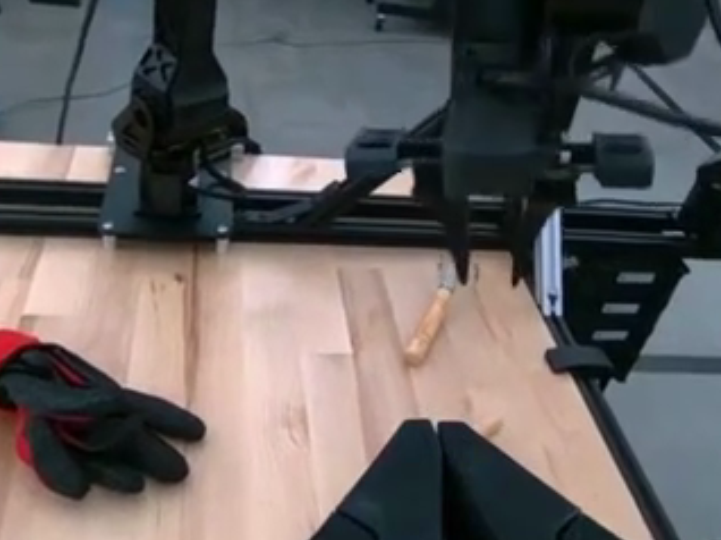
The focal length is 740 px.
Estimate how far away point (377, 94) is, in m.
3.235
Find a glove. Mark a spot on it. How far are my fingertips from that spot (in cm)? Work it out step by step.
Where the fingertips would meet: at (439, 462), depth ~ 11.0 cm
Glove: at (89, 425), depth ~ 47.7 cm
Ahead = object depth - fingertip depth = 47.7 - 11.0 = 36.7 cm
Right of the fingertips ~ -19.4 cm
Down from the fingertips ~ 4.1 cm
Distance = sqrt(ahead**2 + right**2 + down**2) = sqrt(36.7**2 + (-19.4)**2 + 4.1**2) = 41.7 cm
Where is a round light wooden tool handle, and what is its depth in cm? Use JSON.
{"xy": [434, 318], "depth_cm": 66.5}
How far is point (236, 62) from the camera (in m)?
3.294
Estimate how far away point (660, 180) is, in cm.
301.4
